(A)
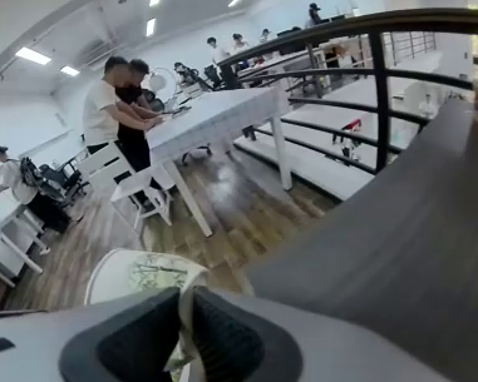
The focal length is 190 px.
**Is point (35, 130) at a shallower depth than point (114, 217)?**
No.

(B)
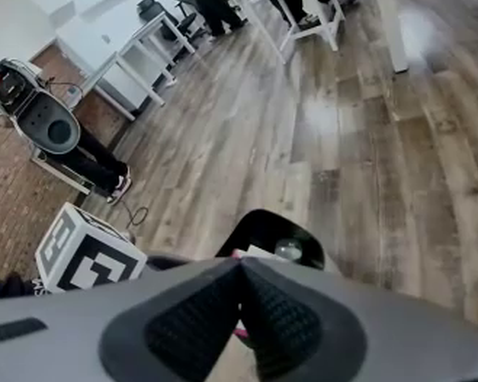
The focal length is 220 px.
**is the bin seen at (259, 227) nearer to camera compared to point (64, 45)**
Yes.

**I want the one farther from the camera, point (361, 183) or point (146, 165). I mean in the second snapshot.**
Point (146, 165).

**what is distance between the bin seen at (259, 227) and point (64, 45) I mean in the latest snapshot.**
~10.0 ft.

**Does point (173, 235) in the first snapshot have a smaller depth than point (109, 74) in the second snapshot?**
Yes.

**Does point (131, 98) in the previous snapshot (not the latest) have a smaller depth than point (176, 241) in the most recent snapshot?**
No.

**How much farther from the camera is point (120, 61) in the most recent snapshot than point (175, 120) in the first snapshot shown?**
2.0 ft.

